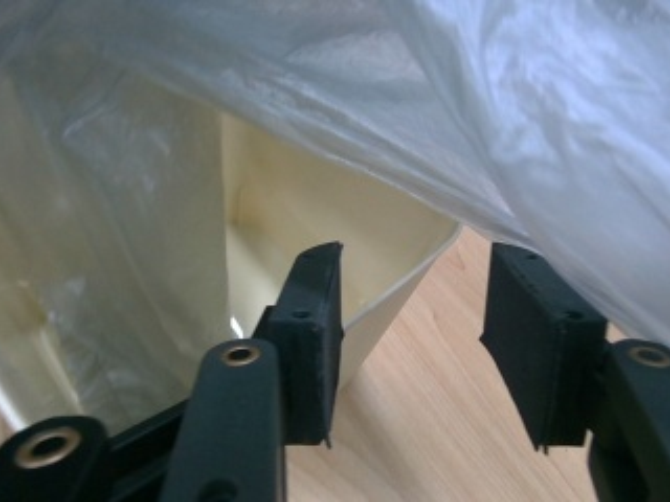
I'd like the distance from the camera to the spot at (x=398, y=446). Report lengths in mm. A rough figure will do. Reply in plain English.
Somewhere near 256 mm.

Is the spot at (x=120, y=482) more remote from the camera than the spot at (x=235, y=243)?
no

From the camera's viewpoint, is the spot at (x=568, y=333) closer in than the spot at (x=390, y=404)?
yes

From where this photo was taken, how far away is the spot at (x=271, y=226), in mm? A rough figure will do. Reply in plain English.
It's 303 mm away.

